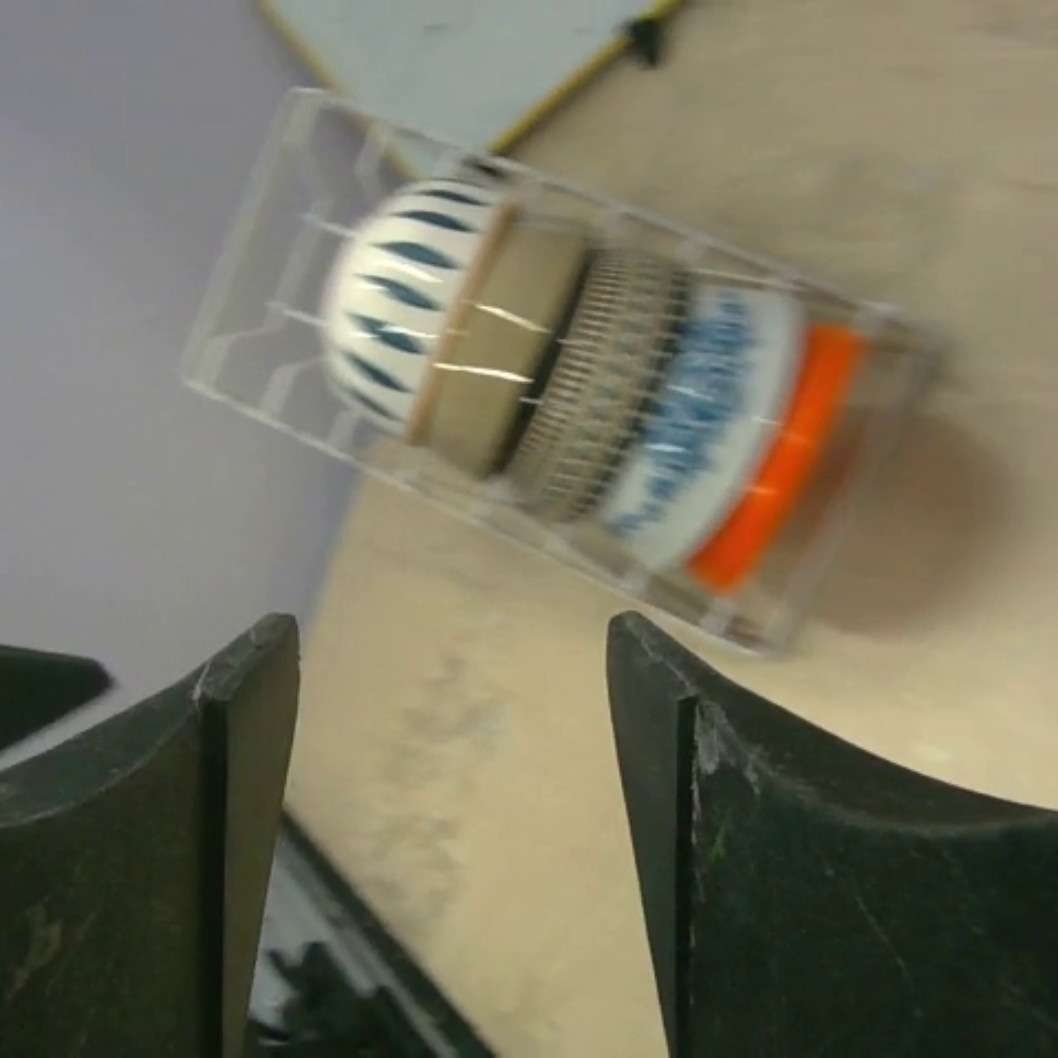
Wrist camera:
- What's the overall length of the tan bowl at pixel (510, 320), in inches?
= 3.7
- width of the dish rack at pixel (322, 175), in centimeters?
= 21.6
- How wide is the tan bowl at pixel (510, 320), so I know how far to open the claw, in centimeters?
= 3.2
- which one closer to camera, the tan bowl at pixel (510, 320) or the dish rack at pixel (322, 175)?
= tan bowl
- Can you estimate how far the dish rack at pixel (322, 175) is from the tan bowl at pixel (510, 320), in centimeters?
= 41.3
